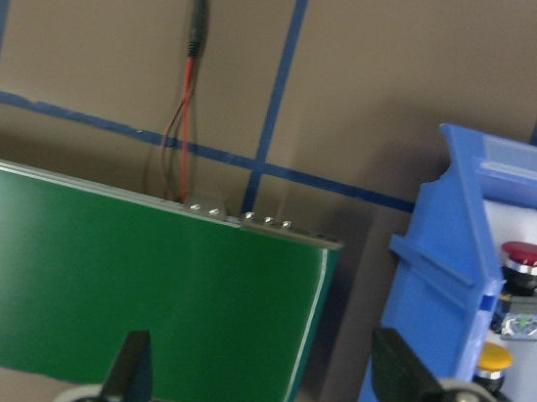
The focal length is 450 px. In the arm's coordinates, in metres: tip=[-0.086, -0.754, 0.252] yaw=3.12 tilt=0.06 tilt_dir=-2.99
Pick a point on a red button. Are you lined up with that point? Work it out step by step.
Red button: at (522, 251)
Going straight down, the gripper lands at: (230, 240)
Error right in the picture ≈ 0.241 m
Error up in the picture ≈ -0.023 m
Picture right, in the arm's axes = (cos(yaw), sin(yaw)) = (cos(3.12), sin(3.12)) = (-1.000, 0.022)
Picture up, in the arm's axes = (-sin(yaw), cos(yaw)) = (-0.022, -1.000)
Move = error right × picture right + error up × picture up = 0.241 × (-1.000, 0.022) + (-0.023) × (-0.022, -1.000) = (-0.240, 0.028) m
New position = tip + move = (-0.086, -0.754) + (-0.240, 0.028) = (-0.326, -0.726) m
Distance to move = √((-0.240)² + 0.028²) = 0.242 m
Lined up (within 0.02 m)? 0.242 ≥ 0.02, so no
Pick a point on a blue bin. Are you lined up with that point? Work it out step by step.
Blue bin: at (442, 299)
Going straight down, the gripper lands at: (230, 240)
Error right in the picture ≈ 0.150 m
Error up in the picture ≈ -0.044 m
Picture right, in the arm's axes = (cos(yaw), sin(yaw)) = (cos(3.12), sin(3.12)) = (-1.000, 0.022)
Picture up, in the arm's axes = (-sin(yaw), cos(yaw)) = (-0.022, -1.000)
Move = error right × picture right + error up × picture up = 0.150 × (-1.000, 0.022) + (-0.044) × (-0.022, -1.000) = (-0.149, 0.047) m
New position = tip + move = (-0.086, -0.754) + (-0.149, 0.047) = (-0.235, -0.707) m
Distance to move = √((-0.149)² + 0.047²) = 0.156 m
Lined up (within 0.02 m)? 0.156 ≥ 0.02, so no
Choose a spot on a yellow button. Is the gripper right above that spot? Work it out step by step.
Yellow button: at (496, 358)
Going straight down, the gripper lands at: (230, 240)
Error right in the picture ≈ 0.220 m
Error up in the picture ≈ -0.111 m
Picture right, in the arm's axes = (cos(yaw), sin(yaw)) = (cos(3.12), sin(3.12)) = (-1.000, 0.022)
Picture up, in the arm's axes = (-sin(yaw), cos(yaw)) = (-0.022, -1.000)
Move = error right × picture right + error up × picture up = 0.220 × (-1.000, 0.022) + (-0.111) × (-0.022, -1.000) = (-0.218, 0.116) m
New position = tip + move = (-0.086, -0.754) + (-0.218, 0.116) = (-0.304, -0.638) m
Distance to move = √((-0.218)² + 0.116²) = 0.247 m
Lined up (within 0.02 m)? 0.247 ≥ 0.02, so no
